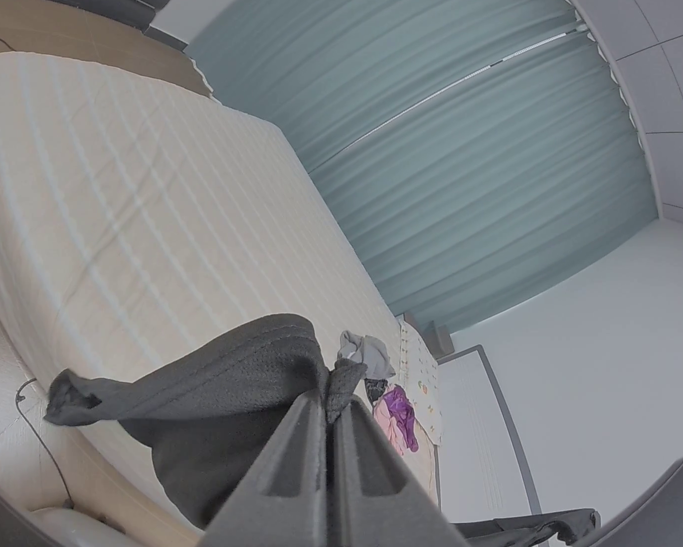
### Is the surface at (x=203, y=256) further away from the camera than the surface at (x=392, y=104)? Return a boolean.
False

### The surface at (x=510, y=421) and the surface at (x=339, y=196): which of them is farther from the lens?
The surface at (x=339, y=196)

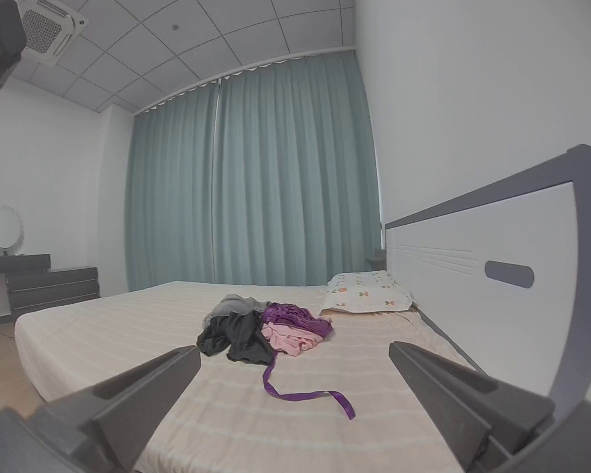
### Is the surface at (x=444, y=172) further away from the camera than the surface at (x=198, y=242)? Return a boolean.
False

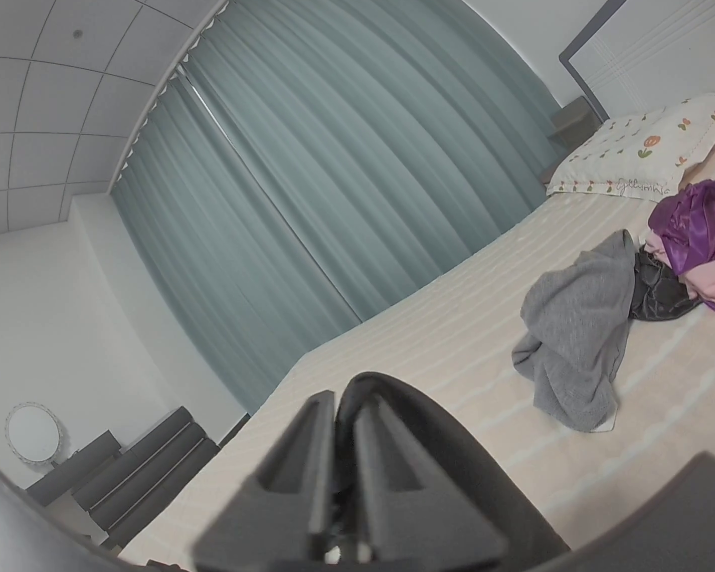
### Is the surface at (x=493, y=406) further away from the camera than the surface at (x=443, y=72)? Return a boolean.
False

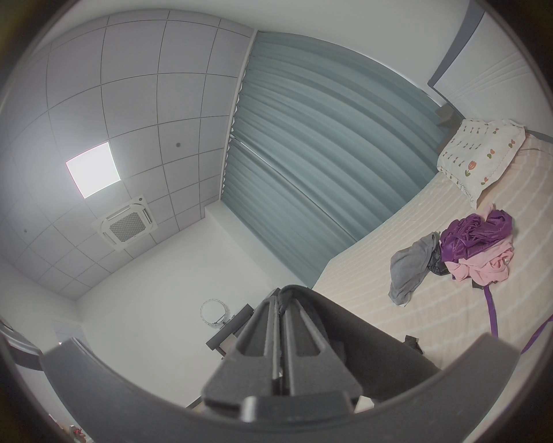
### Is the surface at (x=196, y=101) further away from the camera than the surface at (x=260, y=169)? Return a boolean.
False

